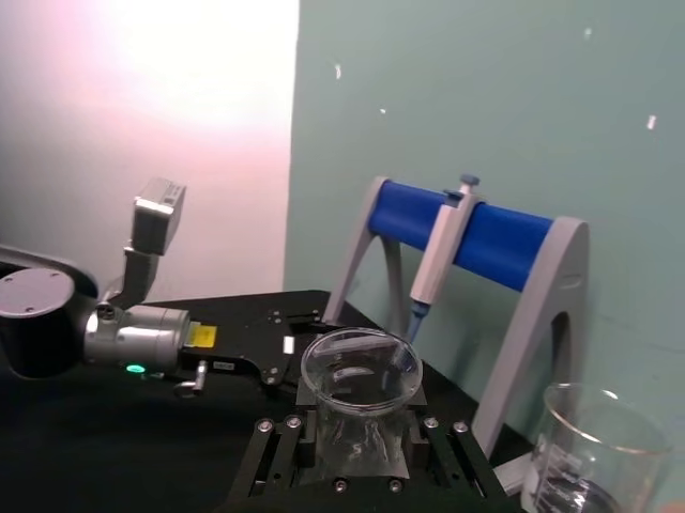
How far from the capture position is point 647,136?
372 millimetres

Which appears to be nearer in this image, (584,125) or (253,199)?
(584,125)

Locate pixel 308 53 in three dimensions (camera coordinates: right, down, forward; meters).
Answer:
(-0.072, -0.472, 0.974)

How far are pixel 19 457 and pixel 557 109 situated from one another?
2.096 feet

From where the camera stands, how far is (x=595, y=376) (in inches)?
16.64

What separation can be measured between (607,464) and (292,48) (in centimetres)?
101.3

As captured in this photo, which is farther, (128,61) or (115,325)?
(128,61)

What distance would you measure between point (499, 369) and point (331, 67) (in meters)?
0.73

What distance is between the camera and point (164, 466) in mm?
399

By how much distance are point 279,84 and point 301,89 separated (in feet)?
0.18

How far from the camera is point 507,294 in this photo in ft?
1.70

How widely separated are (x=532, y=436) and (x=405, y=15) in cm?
63.3

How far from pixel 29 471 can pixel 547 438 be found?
461 millimetres

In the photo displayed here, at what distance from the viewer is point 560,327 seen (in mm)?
387

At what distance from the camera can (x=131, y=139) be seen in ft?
3.06

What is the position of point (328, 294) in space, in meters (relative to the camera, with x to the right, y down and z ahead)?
(-0.025, 0.080, 0.896)

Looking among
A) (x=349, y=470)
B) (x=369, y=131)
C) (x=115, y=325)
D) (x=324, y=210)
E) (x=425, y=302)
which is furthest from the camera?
(x=324, y=210)

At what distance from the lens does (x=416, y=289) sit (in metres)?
0.43

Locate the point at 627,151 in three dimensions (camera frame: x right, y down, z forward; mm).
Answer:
(267, -98, 387)

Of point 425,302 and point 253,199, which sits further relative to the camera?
point 253,199

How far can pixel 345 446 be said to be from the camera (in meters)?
0.15

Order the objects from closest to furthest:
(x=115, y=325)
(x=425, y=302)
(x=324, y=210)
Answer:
(x=115, y=325)
(x=425, y=302)
(x=324, y=210)

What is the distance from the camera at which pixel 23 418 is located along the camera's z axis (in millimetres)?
445
